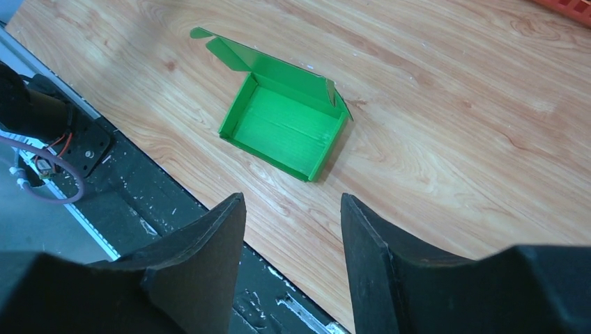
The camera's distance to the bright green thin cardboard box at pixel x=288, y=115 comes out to 35.4 cm.
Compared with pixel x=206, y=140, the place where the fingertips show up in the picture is lower.
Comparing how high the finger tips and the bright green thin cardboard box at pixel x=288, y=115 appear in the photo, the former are lower.
